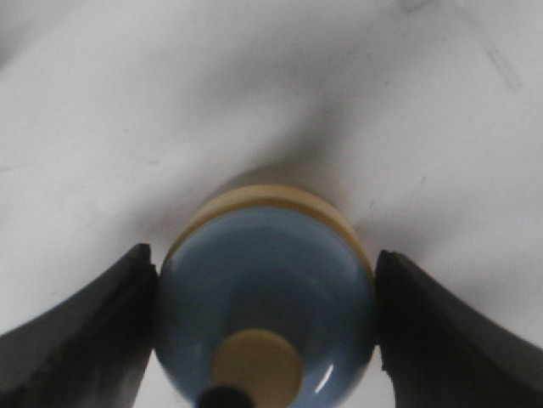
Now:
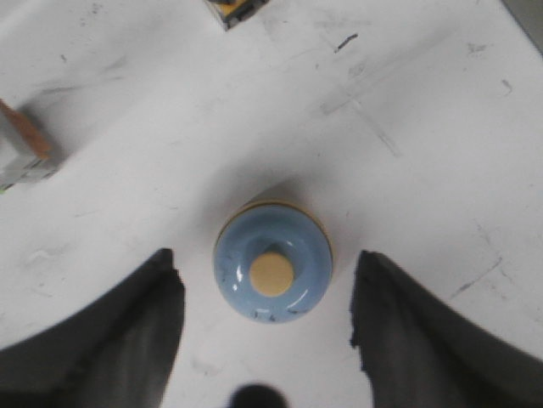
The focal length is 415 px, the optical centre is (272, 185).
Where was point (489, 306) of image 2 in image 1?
out of view
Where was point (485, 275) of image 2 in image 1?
out of view
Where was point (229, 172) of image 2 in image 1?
[240, 109]
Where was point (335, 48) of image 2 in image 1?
out of view
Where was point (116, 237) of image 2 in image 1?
[64, 204]
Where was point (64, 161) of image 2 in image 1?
out of view
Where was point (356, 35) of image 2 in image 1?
out of view
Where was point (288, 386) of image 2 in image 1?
out of view
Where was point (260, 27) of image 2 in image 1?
out of view
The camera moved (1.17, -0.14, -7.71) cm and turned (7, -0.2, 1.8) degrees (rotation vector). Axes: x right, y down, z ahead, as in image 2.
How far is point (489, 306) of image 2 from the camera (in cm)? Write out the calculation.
Match in image 1: out of view, so can't triangulate
Estimated depth ≈ 21.1 cm
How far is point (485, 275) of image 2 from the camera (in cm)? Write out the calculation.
Match in image 1: out of view, so can't triangulate
Estimated depth ≈ 21.1 cm
